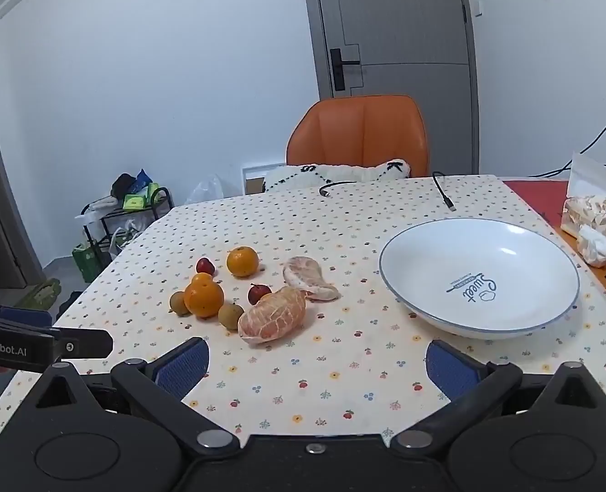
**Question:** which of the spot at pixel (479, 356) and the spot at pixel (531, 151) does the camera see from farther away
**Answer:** the spot at pixel (531, 151)

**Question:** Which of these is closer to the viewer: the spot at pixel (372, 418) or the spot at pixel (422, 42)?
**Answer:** the spot at pixel (372, 418)

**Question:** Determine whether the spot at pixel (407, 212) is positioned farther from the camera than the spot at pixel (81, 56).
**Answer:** no

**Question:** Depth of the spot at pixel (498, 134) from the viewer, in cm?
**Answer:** roughly 144.6 cm

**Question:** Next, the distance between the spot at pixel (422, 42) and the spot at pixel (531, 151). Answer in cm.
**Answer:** roughly 85.6 cm

